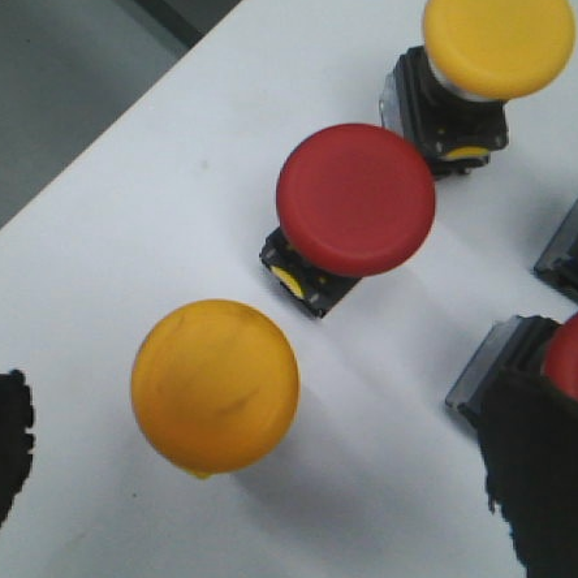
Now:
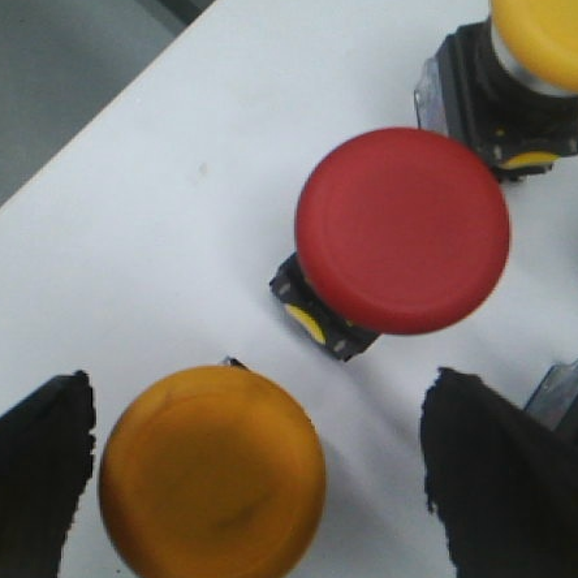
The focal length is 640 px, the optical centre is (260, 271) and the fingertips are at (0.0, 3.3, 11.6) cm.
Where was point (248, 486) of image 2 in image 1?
[240, 384]
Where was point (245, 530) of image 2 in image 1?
[238, 416]
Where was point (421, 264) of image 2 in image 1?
[369, 223]
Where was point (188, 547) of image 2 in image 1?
[196, 428]
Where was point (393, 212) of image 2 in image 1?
[349, 185]
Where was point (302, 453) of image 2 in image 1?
[281, 361]
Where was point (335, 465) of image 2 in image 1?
[313, 405]
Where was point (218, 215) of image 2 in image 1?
[216, 201]
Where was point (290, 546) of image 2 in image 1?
[274, 428]
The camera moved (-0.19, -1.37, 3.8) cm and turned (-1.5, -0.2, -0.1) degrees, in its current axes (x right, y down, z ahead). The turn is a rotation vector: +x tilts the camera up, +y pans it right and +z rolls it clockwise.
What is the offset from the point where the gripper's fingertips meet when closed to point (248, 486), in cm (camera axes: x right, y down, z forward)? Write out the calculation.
Match in image 1: (240, 384)
Lens distortion: small
Corrected for the turn = (240, 384) rotated by (1.5, 0.2, 0.1) degrees = (242, 367)
Shift in y = 367 - 486 = -119 px
Pixels from centre = 367 - 271 = 96 px
Depth = (focal length * move down - pixels from centre * move ahead) / shift = (640 * (-1.37) - 96 * 3.8) / (-119) = (-876.8 - 364.8) / (-119) = -1241.6 / (-119) = 10.4 cm
Right of the camera = (x - centre x) * depth / focal length = (248 - 260) * 10.4 / 640 = -0.2 cm
Down from the camera = (y - centre y) * depth / focal length = (486 - 271) * 10.4 / 640 = 3.5 cm
Offset = (right, down, depth) - fingertips = (-0.2, 3.5, 10.4) - (0.0, 3.3, 11.6) = (-0.2, 0.2, -1.2) cm
Would the fingertips close on that exact spot? yes
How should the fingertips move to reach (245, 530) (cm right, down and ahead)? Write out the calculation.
Match in image 1: (238, 416)
Lens distortion: small
Corrected for the turn = (238, 416) rotated by (1.5, 0.2, 0.1) degrees = (240, 398)
Shift in y = 398 - 530 = -132 px
Pixels from centre = 398 - 271 = 127 px
Depth = (focal length * move down - pixels from centre * move ahead) / shift = (640 * (-1.37) - 127 * 3.8) / (-132) = (-876.8 - 482.6) / (-132) = -1359.4 / (-132) = 10.3 cm
Right of the camera = (x - centre x) * depth / focal length = (245 - 260) * 10.3 / 640 = -0.2 cm
Down from the camera = (y - centre y) * depth / focal length = (530 - 271) * 10.3 / 640 = 4.2 cm
Offset = (right, down, depth) - fingertips = (-0.2, 4.2, 10.3) - (0.0, 3.3, 11.6) = (-0.2, 0.9, -1.3) cm
Would the fingertips close on that exact spot? yes
